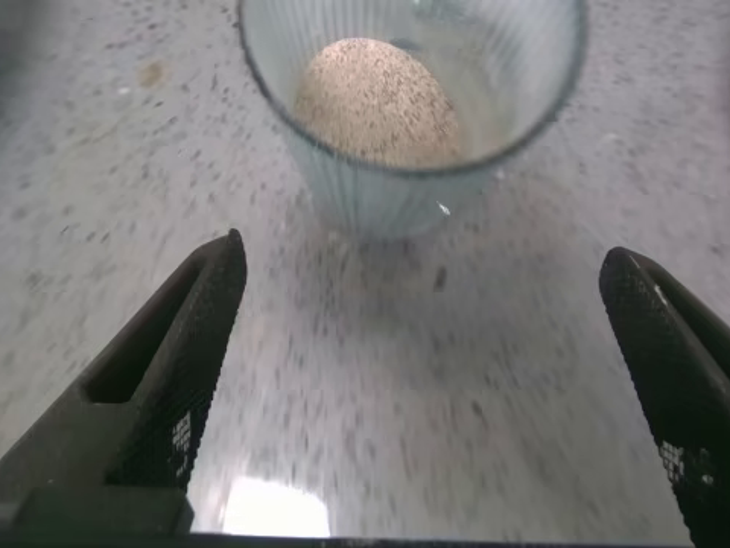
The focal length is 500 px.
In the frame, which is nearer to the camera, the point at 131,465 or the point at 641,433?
the point at 131,465

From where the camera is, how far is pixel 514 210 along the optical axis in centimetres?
22.1

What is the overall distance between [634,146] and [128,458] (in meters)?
0.241

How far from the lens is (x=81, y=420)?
0.070 meters

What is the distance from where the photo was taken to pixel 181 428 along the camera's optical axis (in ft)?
0.274

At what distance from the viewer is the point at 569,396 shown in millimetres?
210

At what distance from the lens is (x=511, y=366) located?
0.211 metres

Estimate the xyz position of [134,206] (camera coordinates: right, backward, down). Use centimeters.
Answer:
(-9.8, -21.4, -2.9)

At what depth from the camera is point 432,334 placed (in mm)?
212

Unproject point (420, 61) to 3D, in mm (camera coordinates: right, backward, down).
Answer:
(26, -228, -98)

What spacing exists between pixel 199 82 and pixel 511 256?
15.9 centimetres

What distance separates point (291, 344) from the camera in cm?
20.9

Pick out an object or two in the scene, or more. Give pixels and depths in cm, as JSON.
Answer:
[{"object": "cup", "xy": [408, 114], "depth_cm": 22.2}]

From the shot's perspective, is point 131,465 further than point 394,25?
No

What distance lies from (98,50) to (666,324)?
0.246 m

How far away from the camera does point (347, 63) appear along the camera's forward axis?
0.223 metres

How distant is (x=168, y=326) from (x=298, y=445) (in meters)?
0.130

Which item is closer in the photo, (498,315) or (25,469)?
(25,469)
